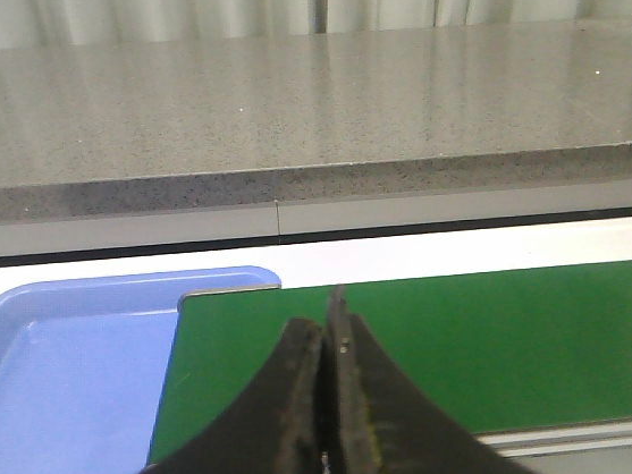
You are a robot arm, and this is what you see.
1. Tell me which of pixel (424, 347) and pixel (456, 168) is more distant from the lens. Tell me briefly.
Pixel (456, 168), by depth.
2. camera to pixel (449, 332) distance pls
Give it in millimeters. Tell me briefly.
About 386mm from the camera.
3. How far does pixel (285, 268) lie from the point of view of this shot, in millimeters? Tell me briefly.
The depth is 575mm.
4. Give me the direct distance from pixel (456, 168) to pixel (424, 347). Give it in millimeters. Tell me briefly.
Straight line: 265mm.
5. How much distance lies between pixel (620, 33) and pixel (449, 332), point to point, in millimeters? Tell me briefly.
Around 883mm, point to point.
6. At what distance from the camera does pixel (286, 157) appear, in millimeters? Tell me briefly.
It's about 591mm away.
7. Tell me the distance between the camera and pixel (620, 33). Give it in millimeters. Tell me briefly.
1005mm, roughly.
8. Judging from the image, how far is pixel (285, 268) from pixel (474, 340), in millimeters? Tell me briefly.
Straight line: 243mm.
